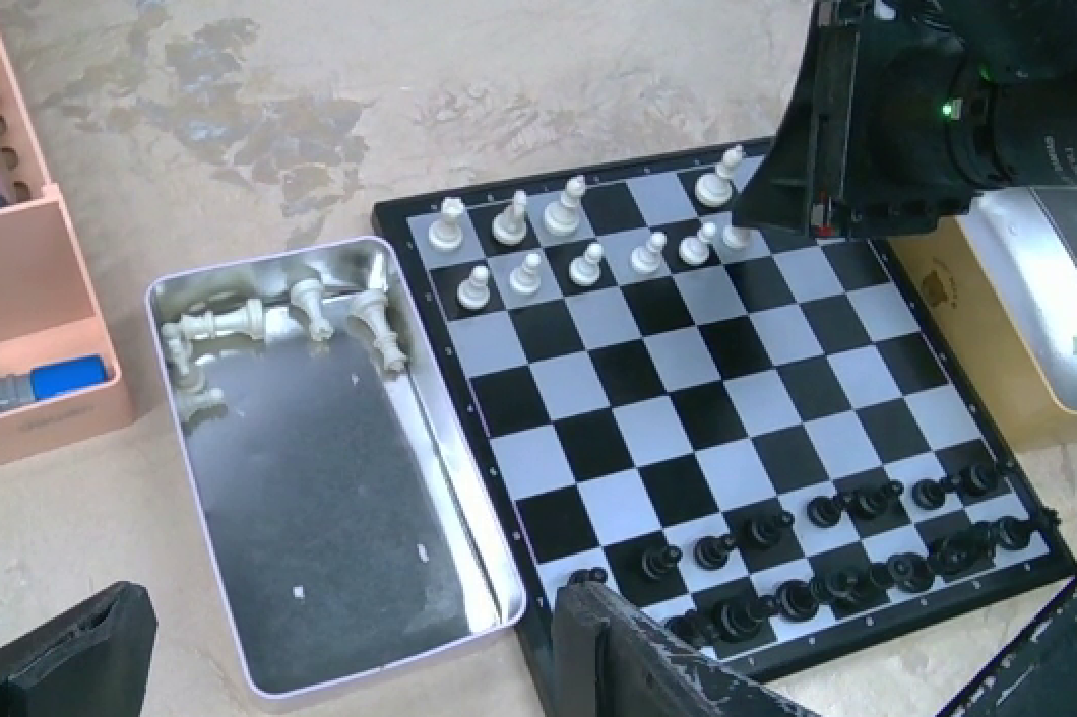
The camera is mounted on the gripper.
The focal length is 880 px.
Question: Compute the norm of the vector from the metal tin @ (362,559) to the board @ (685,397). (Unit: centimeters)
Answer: 17.9cm

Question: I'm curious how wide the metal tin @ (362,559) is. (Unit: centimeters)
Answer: Looks like 12.4cm.

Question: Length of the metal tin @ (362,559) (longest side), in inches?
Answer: About 7.6in.

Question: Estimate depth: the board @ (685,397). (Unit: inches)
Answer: Approximately 17.0in.

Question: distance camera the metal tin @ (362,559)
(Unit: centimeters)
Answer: The metal tin @ (362,559) sits about 39.4cm away.

